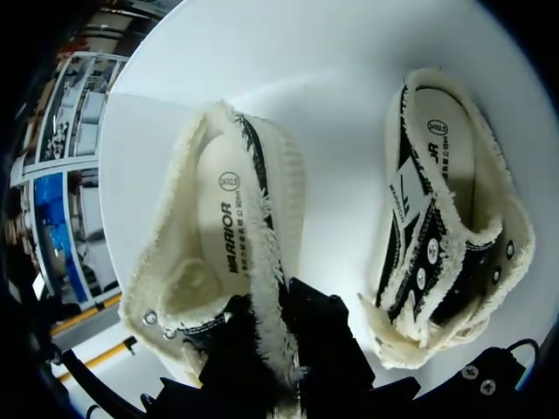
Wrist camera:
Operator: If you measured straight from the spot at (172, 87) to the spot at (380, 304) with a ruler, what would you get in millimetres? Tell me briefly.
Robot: ~273 millimetres
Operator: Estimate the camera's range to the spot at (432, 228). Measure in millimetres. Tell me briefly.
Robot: Roughly 65 millimetres.
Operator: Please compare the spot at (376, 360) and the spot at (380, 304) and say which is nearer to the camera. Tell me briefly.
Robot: the spot at (380, 304)
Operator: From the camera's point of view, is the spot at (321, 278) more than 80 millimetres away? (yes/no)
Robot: Yes
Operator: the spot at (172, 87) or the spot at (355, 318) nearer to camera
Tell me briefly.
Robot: the spot at (172, 87)
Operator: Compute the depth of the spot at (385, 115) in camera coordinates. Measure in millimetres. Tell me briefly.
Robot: Approximately 127 millimetres.
